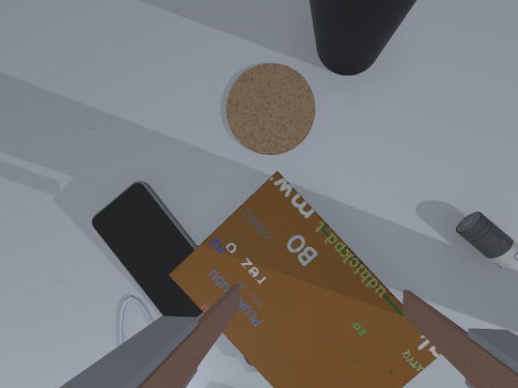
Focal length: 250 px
gripper advance to level with the coaster @ column 271, row 108: 4.2 inches.
wrist image vertical delta from the gripper axis to the coaster @ column 271, row 108: 6.0 inches up.
the box @ column 306, row 311 from gripper fingertips: 1.2 inches.
EE vertical move in image to aim at the battery @ column 490, row 240: Up.
